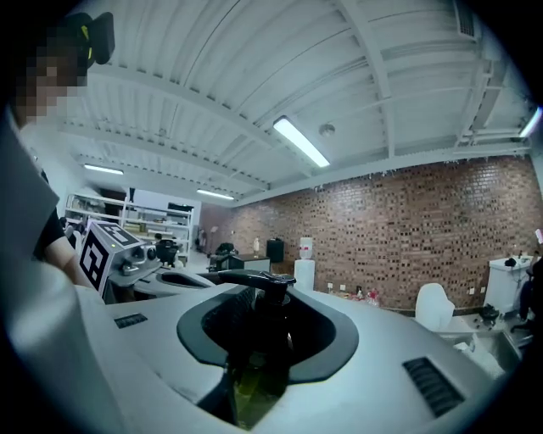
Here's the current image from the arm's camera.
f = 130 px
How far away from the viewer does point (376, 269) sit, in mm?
Maybe 2150 millimeters.
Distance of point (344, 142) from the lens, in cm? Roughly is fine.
Approximately 231 centimeters.
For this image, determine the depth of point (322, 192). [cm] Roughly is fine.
The depth is 335 centimeters.
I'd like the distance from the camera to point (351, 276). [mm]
I'd say 2508 millimeters.
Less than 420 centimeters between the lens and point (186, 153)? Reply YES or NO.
YES
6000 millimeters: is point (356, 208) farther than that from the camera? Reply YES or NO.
NO
